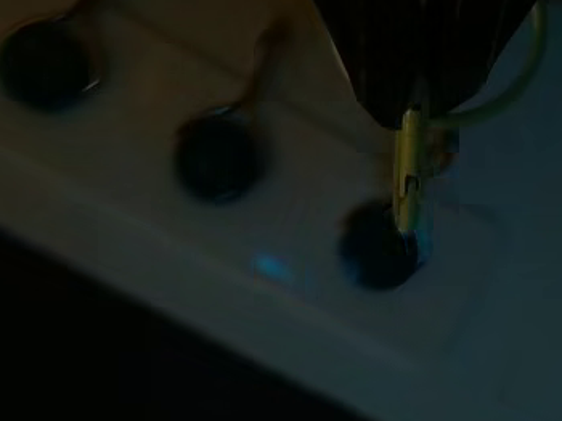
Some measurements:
<question>For the log: distance between the point at (20,156) and the point at (238,380)? [m] No need to be exact.</question>
<answer>0.08</answer>
<question>What is the depth value of the point at (238,380)? [m] No need to be exact.</question>
<answer>0.16</answer>
<question>What's the distance between the point at (145,87) and the point at (124,124)? [m] No need to be exact.</question>
<answer>0.01</answer>
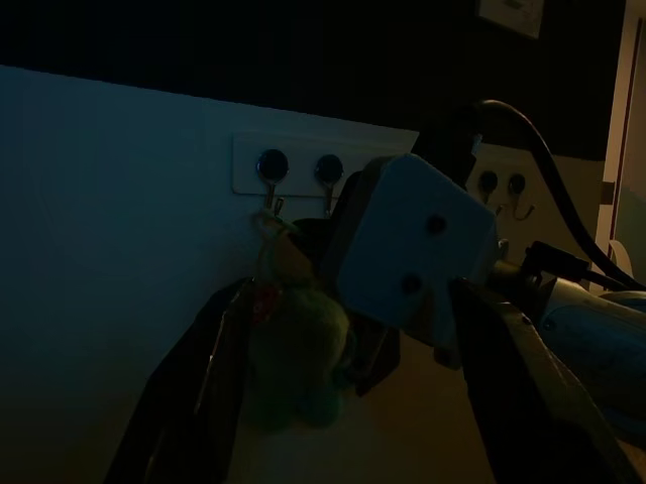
<question>For the log: distance between the point at (296,90) and the green plush at pixel (298,353)? [m] No need to be exact.</question>
<answer>0.17</answer>
<question>What is the depth value of the green plush at pixel (298,353)? [m] No need to be exact.</question>
<answer>0.24</answer>
<question>What's the distance between the point at (538,282) and the point at (431,326)? [m] No need to be exact.</question>
<answer>0.07</answer>
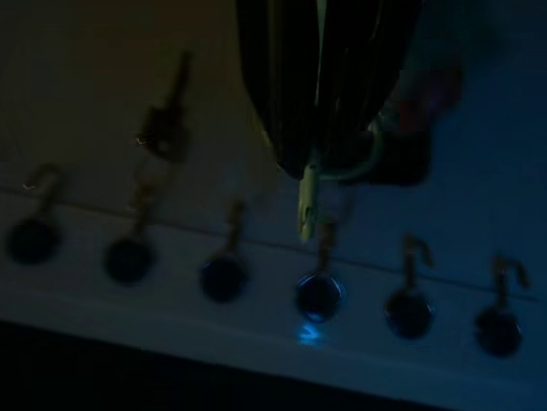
<question>For the log: distance between the hook at pixel (318,297) and the point at (75,169)? [m] No need to be exact.</question>
<answer>0.13</answer>
<question>What is the depth value of the point at (71,194)? [m] No need to be exact.</question>
<answer>0.17</answer>
<question>What's the distance between the point at (130,213) and the point at (136,308)? [m] No need to be exact.</question>
<answer>0.04</answer>
